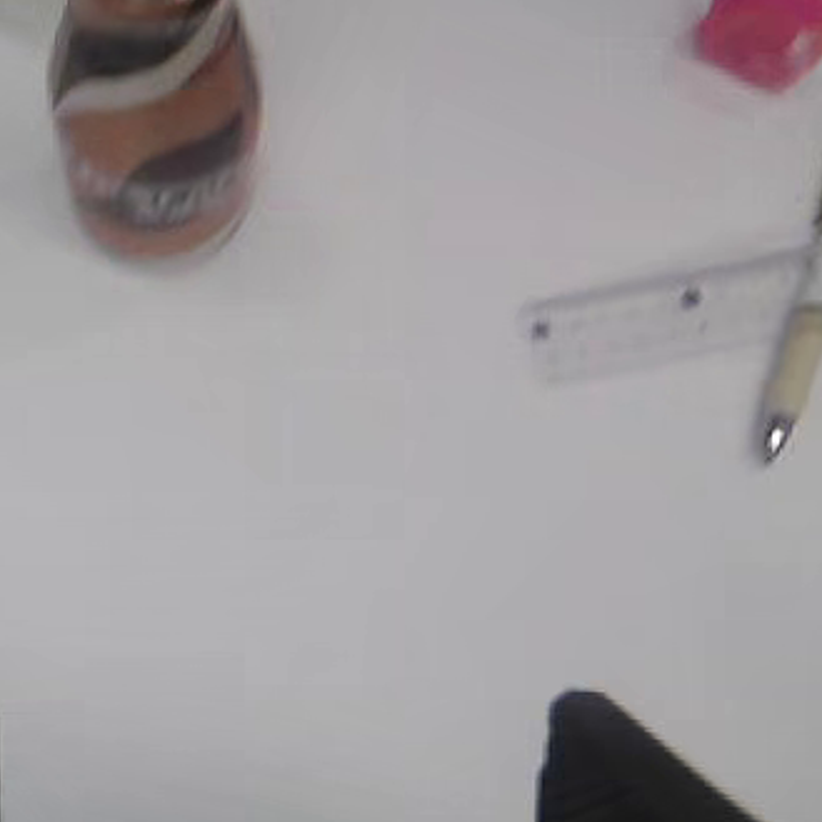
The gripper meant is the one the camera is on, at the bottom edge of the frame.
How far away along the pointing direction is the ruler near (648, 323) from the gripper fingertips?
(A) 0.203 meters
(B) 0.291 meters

B

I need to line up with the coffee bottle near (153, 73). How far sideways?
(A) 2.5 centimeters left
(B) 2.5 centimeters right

A

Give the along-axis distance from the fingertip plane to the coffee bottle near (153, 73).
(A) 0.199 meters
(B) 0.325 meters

A

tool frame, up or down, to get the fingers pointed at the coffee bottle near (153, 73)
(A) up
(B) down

A

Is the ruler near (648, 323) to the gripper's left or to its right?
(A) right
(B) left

A

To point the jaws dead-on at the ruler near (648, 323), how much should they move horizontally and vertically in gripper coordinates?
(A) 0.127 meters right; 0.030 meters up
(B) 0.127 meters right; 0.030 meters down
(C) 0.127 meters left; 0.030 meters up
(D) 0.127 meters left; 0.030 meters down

B

